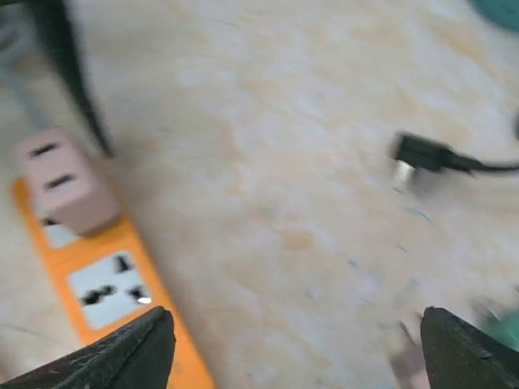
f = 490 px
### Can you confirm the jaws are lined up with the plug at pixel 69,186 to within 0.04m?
nope

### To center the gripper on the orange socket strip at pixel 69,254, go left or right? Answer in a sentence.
To grasp the orange socket strip at pixel 69,254, the jaws have to slide left.

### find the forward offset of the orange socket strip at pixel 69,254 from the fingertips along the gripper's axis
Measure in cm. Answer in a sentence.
Ignoring sideways offset, the orange socket strip at pixel 69,254 is ahead of the fingertips along the gripper's axis by 8.4cm.

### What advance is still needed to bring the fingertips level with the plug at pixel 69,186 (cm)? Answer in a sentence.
The remaining forward travel before the fingers are even with the plug at pixel 69,186 is 8.4cm.

